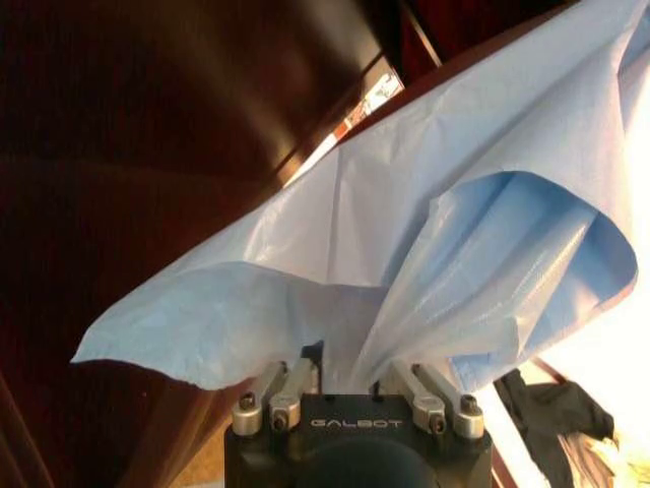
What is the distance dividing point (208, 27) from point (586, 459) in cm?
236.0

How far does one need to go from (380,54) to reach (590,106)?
41.79 inches

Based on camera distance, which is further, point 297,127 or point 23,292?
point 297,127

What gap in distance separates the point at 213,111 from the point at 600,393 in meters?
2.47

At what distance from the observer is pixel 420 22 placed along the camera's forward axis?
0.73 m

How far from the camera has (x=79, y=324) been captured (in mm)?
428

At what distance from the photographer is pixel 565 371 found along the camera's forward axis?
2.10m

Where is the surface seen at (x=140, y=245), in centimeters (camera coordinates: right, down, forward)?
(-33.8, -0.1, 58.7)

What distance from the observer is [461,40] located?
22.56 inches

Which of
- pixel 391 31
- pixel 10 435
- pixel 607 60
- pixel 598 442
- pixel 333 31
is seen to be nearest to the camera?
pixel 607 60

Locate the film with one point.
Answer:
[427, 234]

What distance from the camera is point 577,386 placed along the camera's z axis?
77.77 inches

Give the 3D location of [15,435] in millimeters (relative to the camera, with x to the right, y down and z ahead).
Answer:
(-331, 150, 347)

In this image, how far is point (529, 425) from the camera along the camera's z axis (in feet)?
5.75

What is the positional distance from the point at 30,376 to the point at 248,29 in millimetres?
510

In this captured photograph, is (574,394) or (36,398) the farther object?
(574,394)

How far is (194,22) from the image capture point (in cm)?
51.2

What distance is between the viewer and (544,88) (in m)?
0.21
